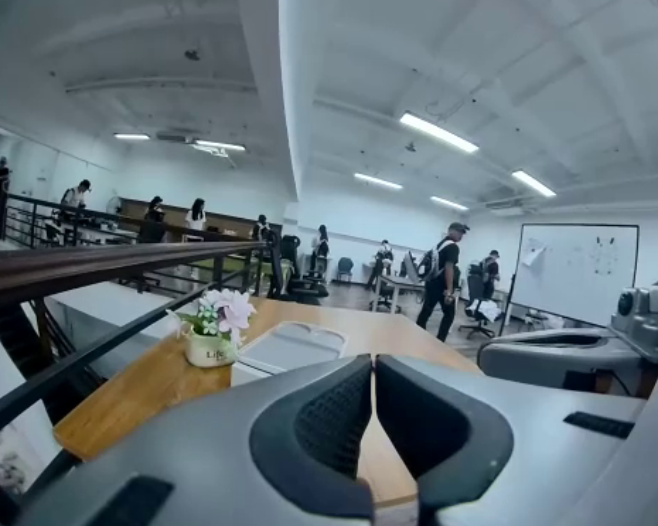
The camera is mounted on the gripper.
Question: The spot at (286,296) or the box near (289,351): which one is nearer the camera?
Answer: the box near (289,351)

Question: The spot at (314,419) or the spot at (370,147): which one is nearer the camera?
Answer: the spot at (314,419)

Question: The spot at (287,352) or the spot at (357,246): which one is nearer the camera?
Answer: the spot at (287,352)

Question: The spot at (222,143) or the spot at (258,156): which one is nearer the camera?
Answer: the spot at (222,143)

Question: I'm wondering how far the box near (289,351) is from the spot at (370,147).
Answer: 4.88 m

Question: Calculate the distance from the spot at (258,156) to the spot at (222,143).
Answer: 1.01 m

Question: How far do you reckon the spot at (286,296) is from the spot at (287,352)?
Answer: 1.93 m

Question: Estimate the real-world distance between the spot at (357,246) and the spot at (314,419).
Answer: 5.71 m

